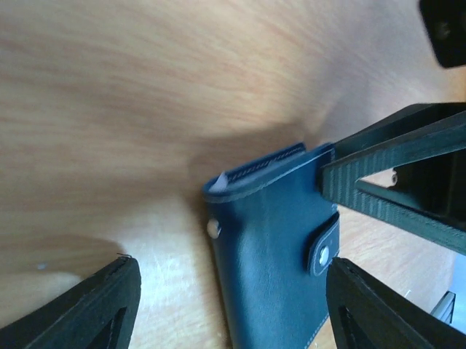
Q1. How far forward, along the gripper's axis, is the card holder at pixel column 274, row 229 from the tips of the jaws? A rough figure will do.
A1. 0.02 m

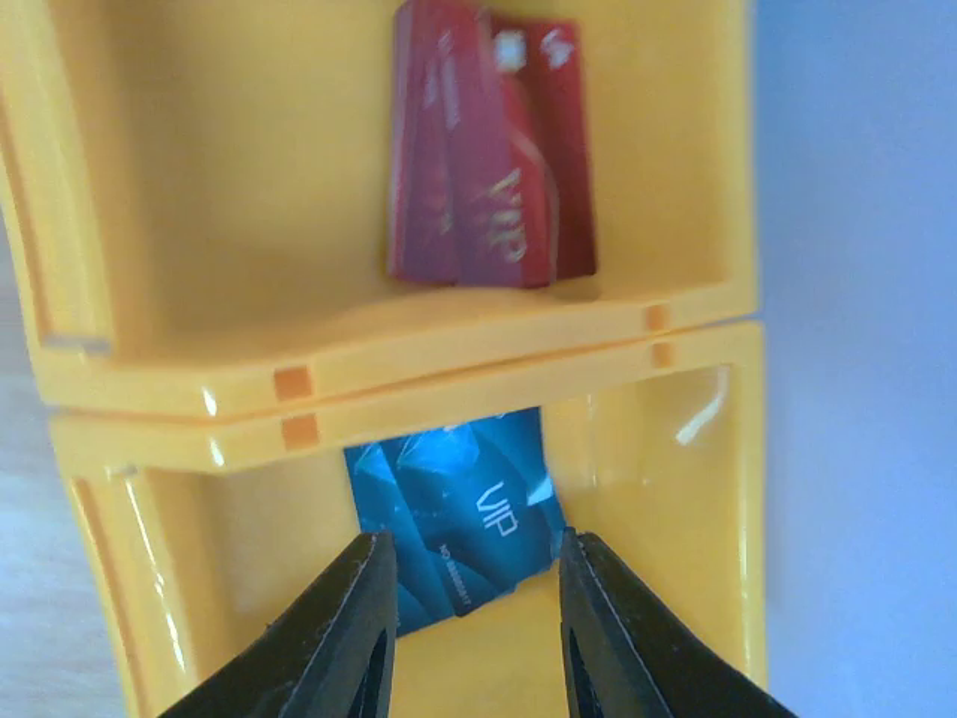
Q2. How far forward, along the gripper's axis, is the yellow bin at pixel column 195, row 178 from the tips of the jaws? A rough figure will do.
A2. 0.10 m

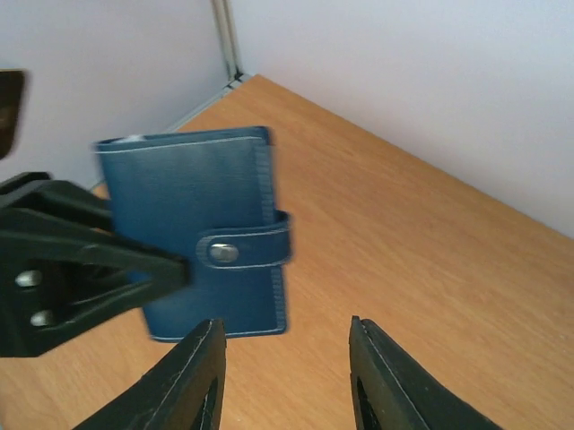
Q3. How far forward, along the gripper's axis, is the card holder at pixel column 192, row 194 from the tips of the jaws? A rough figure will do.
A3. 0.07 m

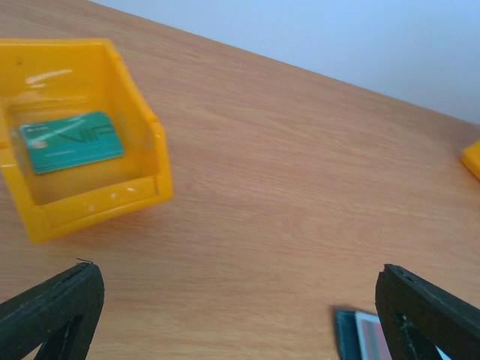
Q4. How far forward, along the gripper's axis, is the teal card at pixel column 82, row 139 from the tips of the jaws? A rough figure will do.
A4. 0.23 m

